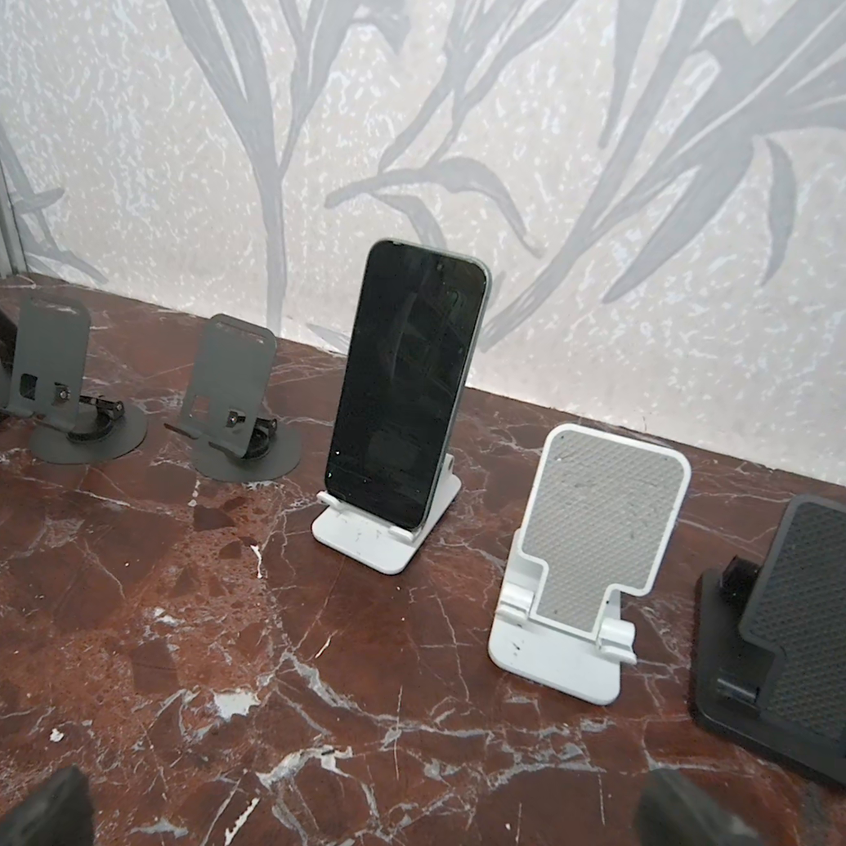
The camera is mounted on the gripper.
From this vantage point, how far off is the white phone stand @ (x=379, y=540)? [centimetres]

35 centimetres

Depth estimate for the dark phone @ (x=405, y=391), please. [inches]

12 inches

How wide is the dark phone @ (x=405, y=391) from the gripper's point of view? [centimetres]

7 centimetres

